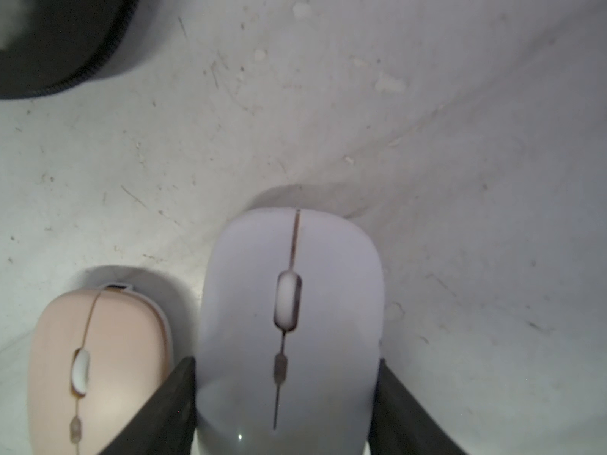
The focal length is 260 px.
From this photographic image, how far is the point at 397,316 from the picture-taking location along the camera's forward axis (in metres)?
0.096

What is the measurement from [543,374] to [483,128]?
0.080 meters

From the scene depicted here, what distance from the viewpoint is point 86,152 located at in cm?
9.1

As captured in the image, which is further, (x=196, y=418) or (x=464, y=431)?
(x=464, y=431)

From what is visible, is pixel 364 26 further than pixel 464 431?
No

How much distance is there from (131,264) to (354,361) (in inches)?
3.56

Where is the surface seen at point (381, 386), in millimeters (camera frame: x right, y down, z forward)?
(23, 44, 79)

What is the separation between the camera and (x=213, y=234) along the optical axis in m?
0.094

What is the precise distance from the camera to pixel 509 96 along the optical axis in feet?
0.274

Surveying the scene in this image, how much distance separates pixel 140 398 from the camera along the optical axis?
87 millimetres

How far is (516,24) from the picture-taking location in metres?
0.080

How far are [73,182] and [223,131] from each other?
66 millimetres

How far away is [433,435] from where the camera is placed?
0.210ft

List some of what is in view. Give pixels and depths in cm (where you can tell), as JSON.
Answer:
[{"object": "white mouse", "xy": [287, 315]}, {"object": "pink mouse", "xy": [98, 366], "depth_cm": 8.7}]

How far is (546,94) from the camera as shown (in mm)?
83

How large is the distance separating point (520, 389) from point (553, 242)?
49 mm

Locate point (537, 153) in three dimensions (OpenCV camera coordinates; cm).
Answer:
(7.1, -2.1, 8.6)
